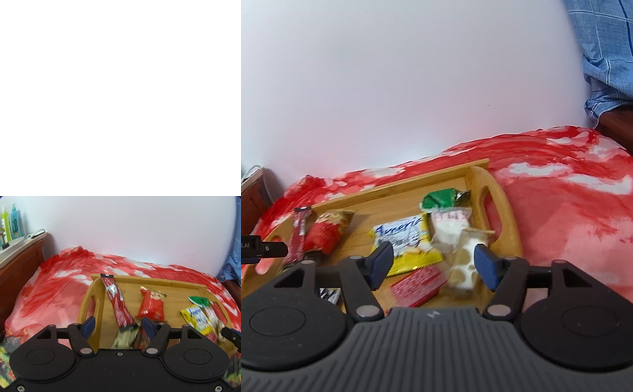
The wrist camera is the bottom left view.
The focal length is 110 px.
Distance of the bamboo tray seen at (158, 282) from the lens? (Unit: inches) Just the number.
11.8
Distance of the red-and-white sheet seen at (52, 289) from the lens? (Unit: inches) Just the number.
10.9
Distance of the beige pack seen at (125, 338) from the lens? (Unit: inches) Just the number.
6.8
